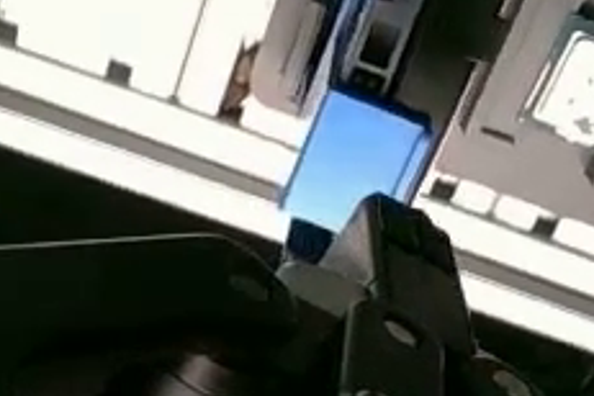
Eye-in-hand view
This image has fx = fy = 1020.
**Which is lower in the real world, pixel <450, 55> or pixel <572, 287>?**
pixel <572, 287>

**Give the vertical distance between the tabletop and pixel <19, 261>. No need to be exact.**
10 in

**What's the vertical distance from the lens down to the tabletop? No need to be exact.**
13 in

